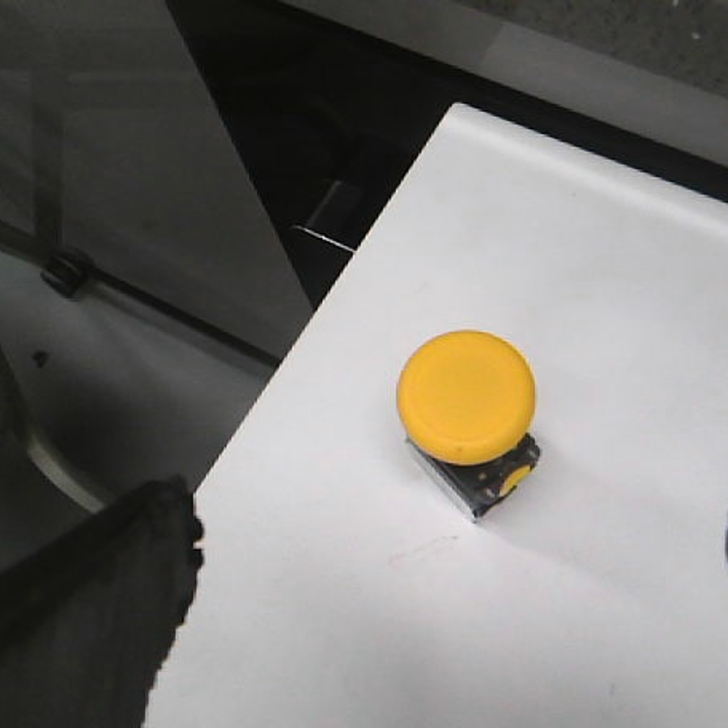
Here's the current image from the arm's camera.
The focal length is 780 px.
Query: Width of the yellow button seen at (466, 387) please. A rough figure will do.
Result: 4 centimeters, roughly.
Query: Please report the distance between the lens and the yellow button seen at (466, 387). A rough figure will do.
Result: About 21 centimeters.
